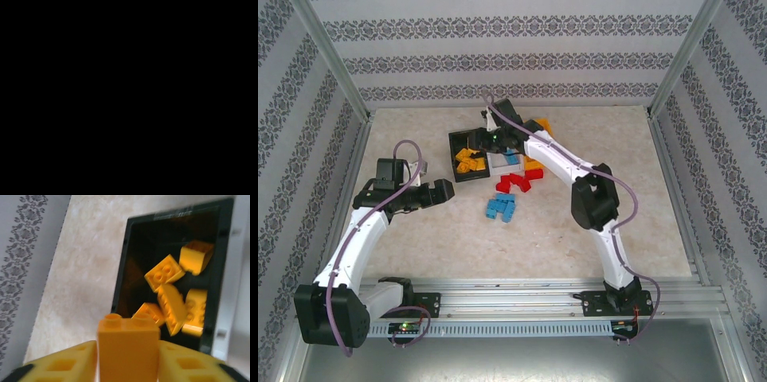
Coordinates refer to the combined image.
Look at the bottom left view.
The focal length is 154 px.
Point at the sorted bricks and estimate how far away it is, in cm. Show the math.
Pixel: (164, 275)
Edge pixels: (150, 286), (178, 263)
Apparent span = sqrt((178 - 150)^2 + (286 - 263)^2) = 36 px
True span ≈ 5.1 cm
Depth = focal length * true span / apparent span = 154 * 5.1 / 36 = 21.8 cm
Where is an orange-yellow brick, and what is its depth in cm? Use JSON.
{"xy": [128, 344], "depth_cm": 7.8}
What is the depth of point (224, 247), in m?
0.135
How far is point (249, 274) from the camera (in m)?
0.182
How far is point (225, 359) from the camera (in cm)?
12.7
